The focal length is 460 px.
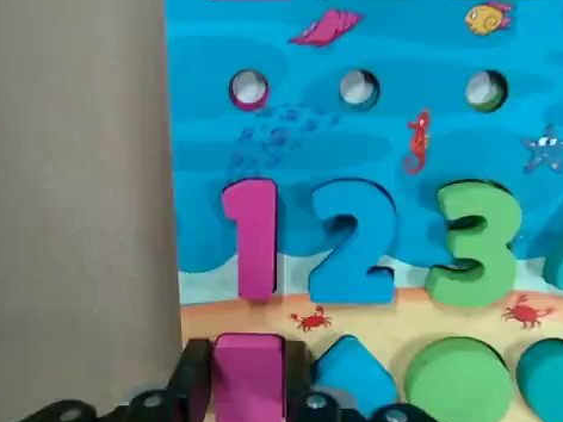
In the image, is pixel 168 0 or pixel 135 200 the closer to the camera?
pixel 168 0

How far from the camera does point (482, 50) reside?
134 mm

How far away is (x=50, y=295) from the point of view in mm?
164

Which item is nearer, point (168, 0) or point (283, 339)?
point (168, 0)

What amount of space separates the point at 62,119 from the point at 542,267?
0.161 meters

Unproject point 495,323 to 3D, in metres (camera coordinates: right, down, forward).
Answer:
(0.070, 0.037, 0.152)

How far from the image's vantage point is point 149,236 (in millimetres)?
157

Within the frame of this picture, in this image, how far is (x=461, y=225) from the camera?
5.68 inches

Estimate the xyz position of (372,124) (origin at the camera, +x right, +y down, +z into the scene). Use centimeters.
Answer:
(2.7, -2.6, 13.9)

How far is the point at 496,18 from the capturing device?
5.18 inches

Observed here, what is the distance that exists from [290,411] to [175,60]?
10.3 centimetres

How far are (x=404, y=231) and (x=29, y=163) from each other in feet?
0.411

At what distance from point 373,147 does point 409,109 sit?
0.015 metres

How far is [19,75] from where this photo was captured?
0.480ft

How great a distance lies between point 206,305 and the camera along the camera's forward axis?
0.507ft

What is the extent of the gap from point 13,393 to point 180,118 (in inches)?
4.96

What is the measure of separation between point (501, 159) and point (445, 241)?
0.030m

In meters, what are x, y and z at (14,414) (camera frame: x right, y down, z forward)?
(-0.103, 0.079, 0.175)

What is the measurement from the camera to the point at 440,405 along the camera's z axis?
154 mm

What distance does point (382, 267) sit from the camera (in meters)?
0.149

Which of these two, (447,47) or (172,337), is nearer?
(447,47)
